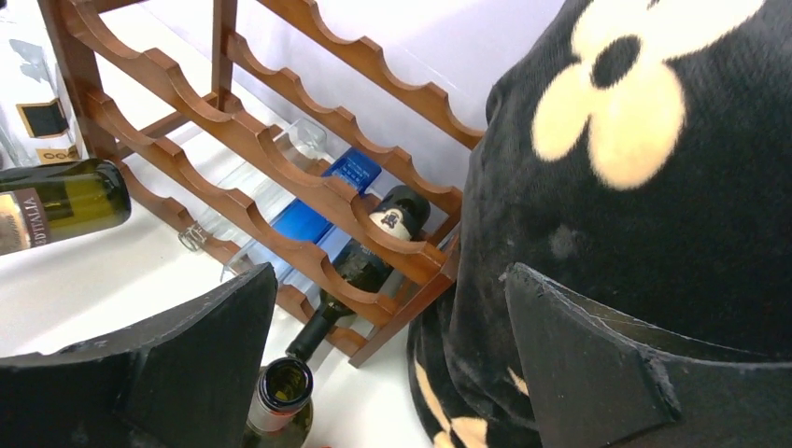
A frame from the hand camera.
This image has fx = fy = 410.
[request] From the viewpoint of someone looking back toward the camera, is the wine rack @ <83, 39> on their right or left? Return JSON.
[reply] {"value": "right"}
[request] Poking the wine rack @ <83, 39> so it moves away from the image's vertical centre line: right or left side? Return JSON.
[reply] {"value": "right"}
